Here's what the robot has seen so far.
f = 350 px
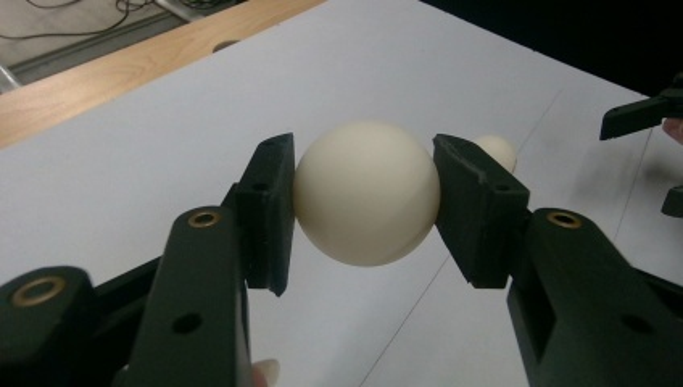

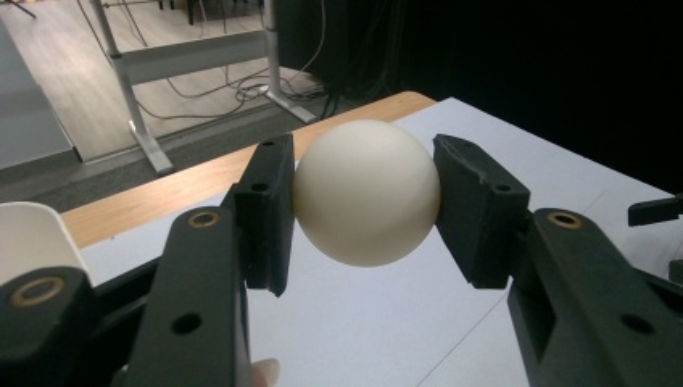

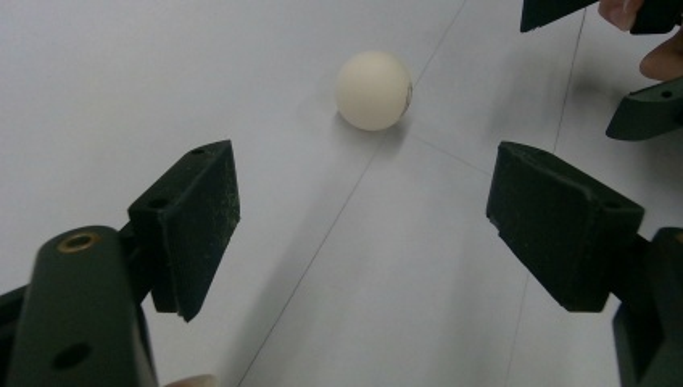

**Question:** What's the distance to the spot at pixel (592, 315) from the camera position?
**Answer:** 0.159 m

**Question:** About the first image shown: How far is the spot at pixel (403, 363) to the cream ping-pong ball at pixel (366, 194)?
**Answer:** 0.138 m

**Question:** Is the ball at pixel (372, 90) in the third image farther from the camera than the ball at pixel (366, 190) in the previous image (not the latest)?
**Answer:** yep

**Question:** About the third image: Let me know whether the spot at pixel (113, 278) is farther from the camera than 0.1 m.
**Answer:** nope

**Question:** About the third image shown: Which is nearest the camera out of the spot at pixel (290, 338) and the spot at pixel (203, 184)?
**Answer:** the spot at pixel (203, 184)

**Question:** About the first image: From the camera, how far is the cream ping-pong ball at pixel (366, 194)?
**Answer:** 0.097 m

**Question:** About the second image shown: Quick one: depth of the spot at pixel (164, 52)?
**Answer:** 1.652 m

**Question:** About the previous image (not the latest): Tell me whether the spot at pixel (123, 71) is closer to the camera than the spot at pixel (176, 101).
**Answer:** yep

